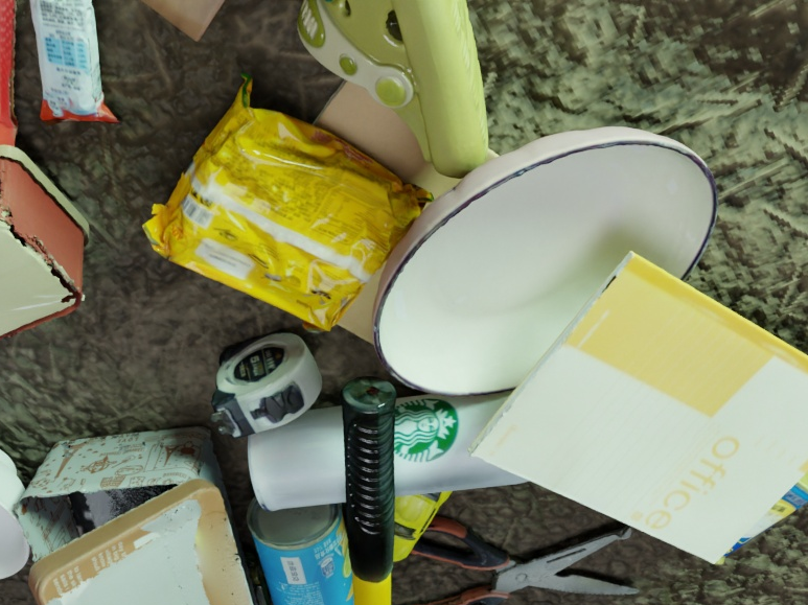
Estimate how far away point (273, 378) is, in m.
0.59
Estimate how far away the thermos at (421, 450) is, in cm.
62.4
